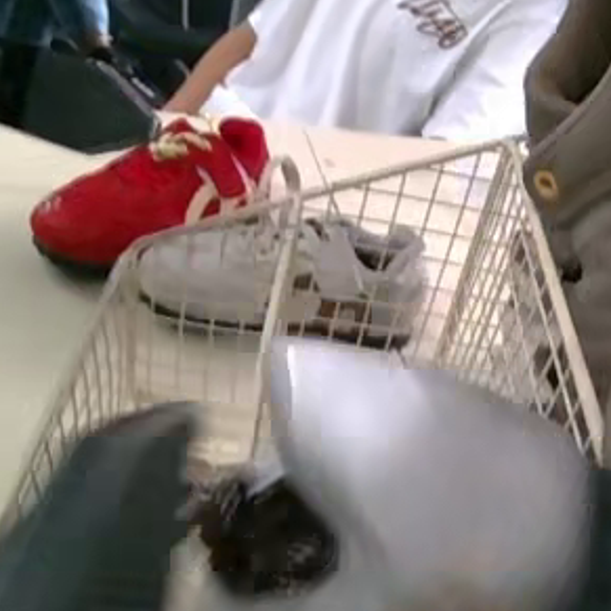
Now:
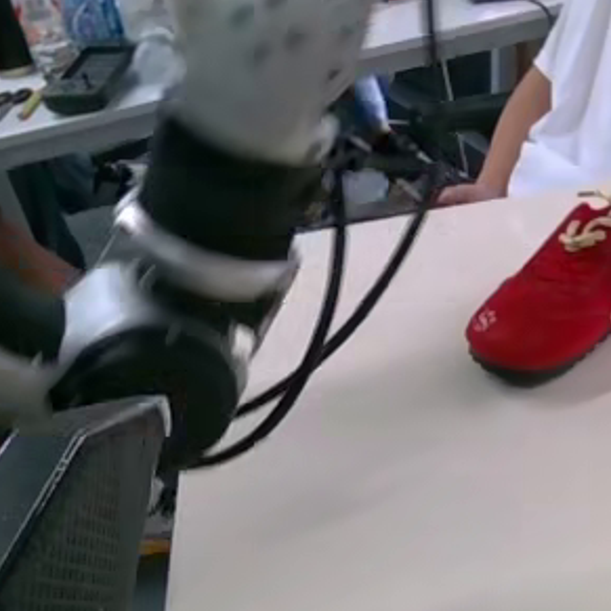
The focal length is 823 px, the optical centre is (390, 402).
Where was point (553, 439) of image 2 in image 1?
[81, 329]
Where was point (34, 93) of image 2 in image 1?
out of view
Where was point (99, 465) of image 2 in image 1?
on the gripper
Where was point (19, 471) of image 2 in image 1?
on the gripper
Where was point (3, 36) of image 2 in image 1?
out of view
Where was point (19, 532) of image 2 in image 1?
on the gripper
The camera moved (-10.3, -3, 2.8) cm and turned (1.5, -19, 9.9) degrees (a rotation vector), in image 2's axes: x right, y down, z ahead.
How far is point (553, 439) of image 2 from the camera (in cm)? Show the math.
In image 1: (81, 329)
Lens distortion: small
With the camera's turn undone = (81, 329) rotated by (-1.5, 19, -9.9) degrees = (361, 383)
Disparity in x = 361 − 553 = -192 px
Pixels from centre = 361 − 390 = -29 px
Depth = (focal length × move right − pixels from centre × move ahead) / disparity = (823 × (-10.3) − (-29) × 2.8) / (-192) = (-8476.9 − (-81.2)) / (-192) = -8395.7 / (-192) = 43.7 cm
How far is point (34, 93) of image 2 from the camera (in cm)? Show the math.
In image 1: out of view, so can't triangulate
Depth by eye ≈ 118.4 cm
